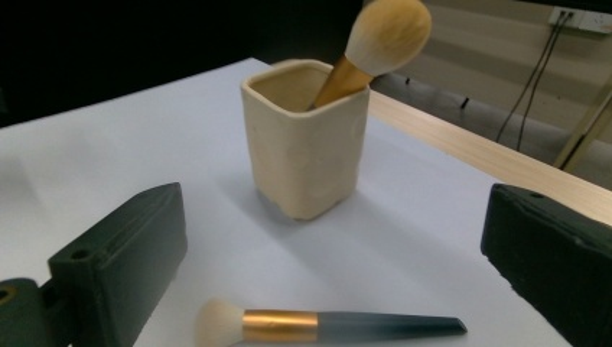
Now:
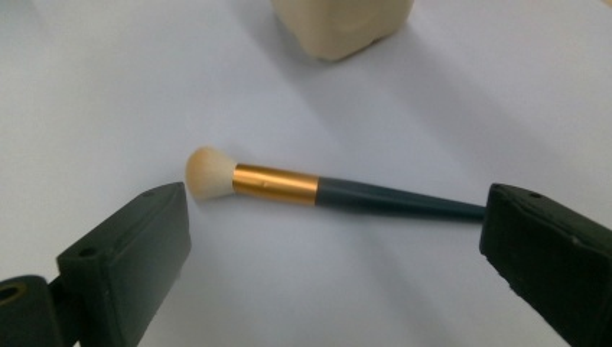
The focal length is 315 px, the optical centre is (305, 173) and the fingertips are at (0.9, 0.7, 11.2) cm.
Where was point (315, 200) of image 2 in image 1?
[316, 334]
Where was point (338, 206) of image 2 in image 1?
[337, 336]
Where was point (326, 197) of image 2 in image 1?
[326, 330]
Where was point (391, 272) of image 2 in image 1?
out of view
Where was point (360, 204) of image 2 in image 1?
[356, 331]
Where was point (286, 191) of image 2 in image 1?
[291, 329]
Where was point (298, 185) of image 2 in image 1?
[300, 322]
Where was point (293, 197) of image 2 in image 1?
[297, 334]
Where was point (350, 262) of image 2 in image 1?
out of view
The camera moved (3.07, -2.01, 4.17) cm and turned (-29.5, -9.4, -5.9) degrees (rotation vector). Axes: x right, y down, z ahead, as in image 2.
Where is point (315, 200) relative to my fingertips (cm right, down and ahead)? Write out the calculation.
Match in image 1: (316, 334)
Lens distortion: small
Corrected for the turn = (316, 334) rotated by (29.5, 9.4, 5.9) degrees = (358, 163)
Parallax in x = 358 − 315 = 43 px
Pixels from centre = 358 − 305 = 53 px
Depth = (focal length × move right − pixels from centre × move ahead) ÷ parallax = (315 × 3.07 − 53 × 4.17) ÷ 43 = (967.05 − 221.01) ÷ 43 = 746.04 ÷ 43 = 17.3 cm
Right of the camera = (x − centre x) × depth ÷ focal length = (315 − 305) × 17.3 ÷ 315 = 0.5 cm
Down from the camera = (y − centre y) × depth ÷ focal length = (200 − 173) × 17.3 ÷ 315 = 1.5 cm
From the fingertips = (right, down, depth) − fingertips = (0.5, 1.5, 17.3) − (0.9, 0.7, 11.2) = (-0.4, 0.8, 6.1) cm
Between the fingers? no
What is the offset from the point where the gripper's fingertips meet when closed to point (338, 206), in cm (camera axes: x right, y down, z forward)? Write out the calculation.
Match in image 1: (337, 336)
Lens distortion: small
Corrected for the turn = (337, 336) rotated by (29.5, 9.4, 5.9) degrees = (377, 168)
Parallax in x = 377 − 338 = 39 px
Pixels from centre = 377 − 305 = 72 px
Depth = (focal length × move right − pixels from centre × move ahead) ÷ parallax = (315 × 3.07 − 72 × 4.17) ÷ 39 = (967.05 − 300.24) ÷ 39 = 666.81 ÷ 39 = 17.1 cm
Right of the camera = (x − centre x) × depth ÷ focal length = (338 − 305) × 17.1 ÷ 315 = 1.8 cm
Down from the camera = (y − centre y) × depth ÷ focal length = (206 − 173) × 17.1 ÷ 315 = 1.8 cm
From the fingertips = (right, down, depth) − fingertips = (1.8, 1.8, 17.1) − (0.9, 0.7, 11.2) = (0.9, 1.1, 5.9) cm
Between the fingers? no
